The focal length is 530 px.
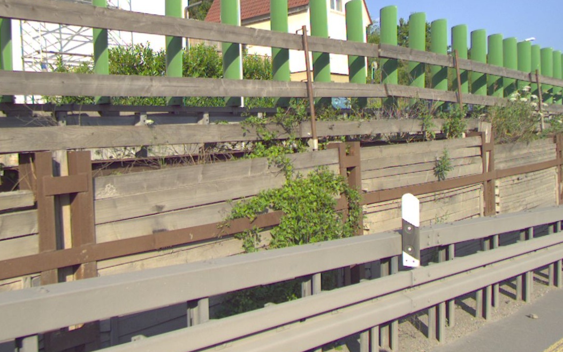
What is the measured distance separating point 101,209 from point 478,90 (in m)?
7.07

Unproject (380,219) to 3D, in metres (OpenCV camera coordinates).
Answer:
(0.99, 0.43, 5.69)

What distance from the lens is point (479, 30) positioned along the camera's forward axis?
8660 mm

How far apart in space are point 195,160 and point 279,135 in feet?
3.22

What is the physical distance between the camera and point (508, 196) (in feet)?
26.4

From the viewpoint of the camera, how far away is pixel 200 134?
4.10m

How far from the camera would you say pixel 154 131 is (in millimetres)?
3782

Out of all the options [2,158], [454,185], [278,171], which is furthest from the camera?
[454,185]

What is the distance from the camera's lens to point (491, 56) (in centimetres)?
868

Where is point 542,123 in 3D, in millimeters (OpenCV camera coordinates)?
(4276, -856, 9630)

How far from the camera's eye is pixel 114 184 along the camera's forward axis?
10.9 feet

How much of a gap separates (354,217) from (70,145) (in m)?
2.86

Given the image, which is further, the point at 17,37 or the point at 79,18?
the point at 79,18

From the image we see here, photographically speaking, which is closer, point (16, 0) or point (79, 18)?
point (16, 0)

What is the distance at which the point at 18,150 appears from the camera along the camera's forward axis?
3.05 m

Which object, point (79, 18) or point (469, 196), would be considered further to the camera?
point (469, 196)

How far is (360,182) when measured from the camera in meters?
5.38

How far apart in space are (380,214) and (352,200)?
655mm

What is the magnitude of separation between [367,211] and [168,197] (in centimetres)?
251

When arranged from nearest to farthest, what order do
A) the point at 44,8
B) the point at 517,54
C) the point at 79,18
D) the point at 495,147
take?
the point at 44,8, the point at 79,18, the point at 495,147, the point at 517,54

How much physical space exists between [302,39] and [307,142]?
961 mm

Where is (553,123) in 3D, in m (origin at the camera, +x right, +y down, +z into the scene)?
(4.62, -0.89, 10.02)

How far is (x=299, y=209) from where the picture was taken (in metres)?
4.47
